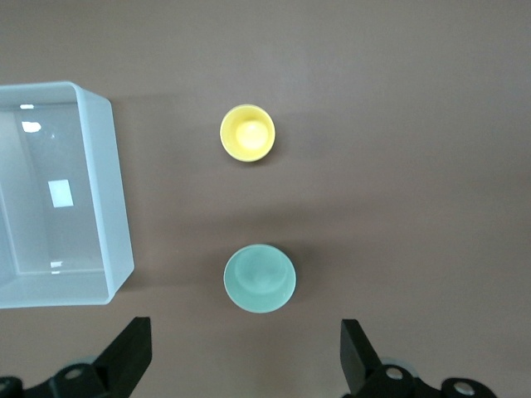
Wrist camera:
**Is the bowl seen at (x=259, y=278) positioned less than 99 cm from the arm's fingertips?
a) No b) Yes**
b

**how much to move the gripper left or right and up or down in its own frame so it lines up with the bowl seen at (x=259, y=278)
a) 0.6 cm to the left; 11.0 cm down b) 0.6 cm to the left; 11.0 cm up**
a

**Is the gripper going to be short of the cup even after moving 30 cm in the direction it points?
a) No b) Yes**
b

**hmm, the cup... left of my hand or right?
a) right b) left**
b

